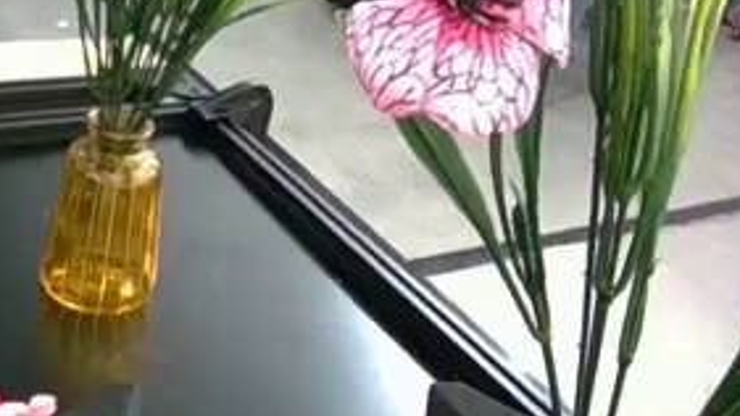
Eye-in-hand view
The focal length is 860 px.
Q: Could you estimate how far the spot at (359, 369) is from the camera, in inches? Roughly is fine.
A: The spot at (359, 369) sits about 20 inches away.
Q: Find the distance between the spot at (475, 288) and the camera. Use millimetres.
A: It's 2306 millimetres away.
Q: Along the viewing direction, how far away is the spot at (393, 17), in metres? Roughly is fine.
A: Its depth is about 0.10 metres.
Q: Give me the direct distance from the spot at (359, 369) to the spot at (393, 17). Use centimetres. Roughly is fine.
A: Somewhere around 41 centimetres.
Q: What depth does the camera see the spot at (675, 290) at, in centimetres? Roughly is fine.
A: I'd say 258 centimetres.
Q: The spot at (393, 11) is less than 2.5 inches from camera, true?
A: No.
